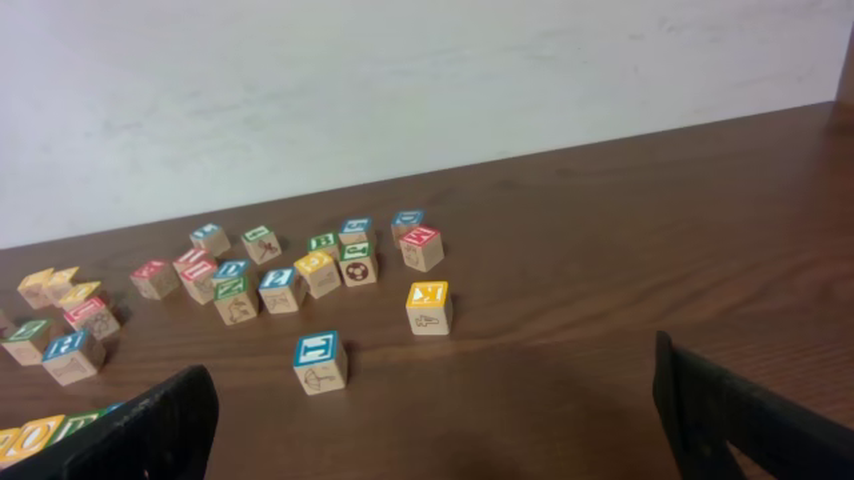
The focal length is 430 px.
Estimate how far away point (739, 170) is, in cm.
47.7
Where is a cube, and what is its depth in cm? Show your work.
Pixel: (75, 354)
Edges: (66, 336), (81, 379)
Apparent span = √((81 − 66)² + (379 − 336)²) = 46 px
Actual span ≈ 3.9 cm
Distance = focal length × actual span ÷ apparent span = 430 × 3.9 ÷ 46 = 36.5 cm
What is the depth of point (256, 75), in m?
0.548
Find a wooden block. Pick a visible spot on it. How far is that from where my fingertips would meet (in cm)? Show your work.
Where the fingertips would meet: at (421, 397), depth ≈ 9.5 cm
Wooden block: at (315, 266), depth ≈ 40.6 cm
Forward = object depth − fingertip depth = 40.6 − 9.5 = 31.1 cm
Right of the fingertips ≈ -10.0 cm
Down from the fingertips ≈ -0.9 cm
Total distance = √(forward² + right² + down²) = √(31.1² + (-10.0)² + (-0.9)²) = 32.7 cm
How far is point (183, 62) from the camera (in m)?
0.538
